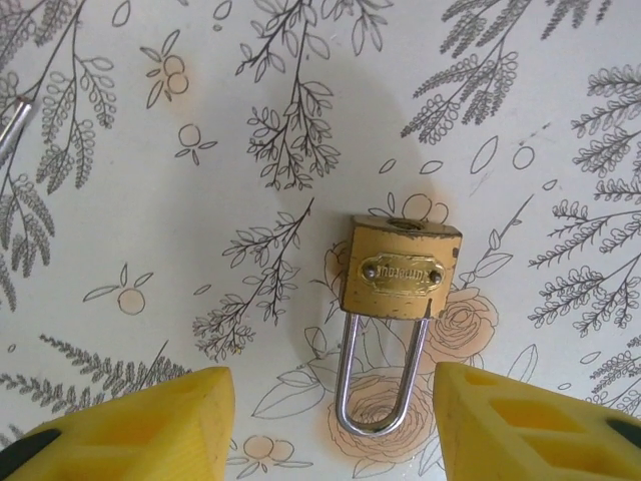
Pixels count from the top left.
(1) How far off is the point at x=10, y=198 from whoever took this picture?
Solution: ~103 mm
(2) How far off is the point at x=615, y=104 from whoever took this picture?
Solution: ~104 mm
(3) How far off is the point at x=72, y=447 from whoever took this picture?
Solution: ~60 mm
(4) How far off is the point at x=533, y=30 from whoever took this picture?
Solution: ~97 mm
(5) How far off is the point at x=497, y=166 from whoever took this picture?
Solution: ~108 mm
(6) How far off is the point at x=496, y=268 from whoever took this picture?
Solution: ~118 mm
